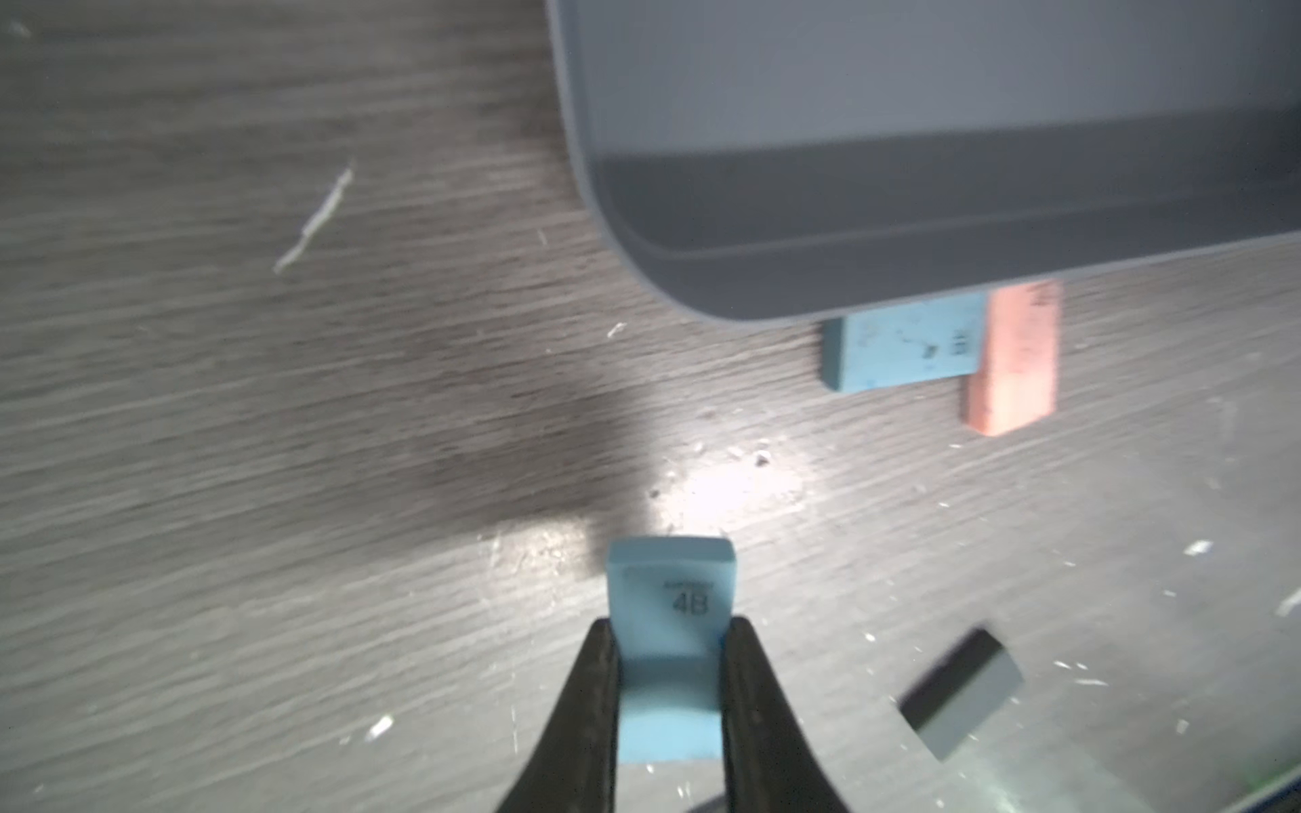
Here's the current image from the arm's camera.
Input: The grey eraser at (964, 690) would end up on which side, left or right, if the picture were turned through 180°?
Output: left
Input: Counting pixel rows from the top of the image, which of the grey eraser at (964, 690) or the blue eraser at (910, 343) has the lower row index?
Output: the blue eraser
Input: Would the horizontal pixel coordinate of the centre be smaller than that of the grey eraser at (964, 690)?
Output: yes
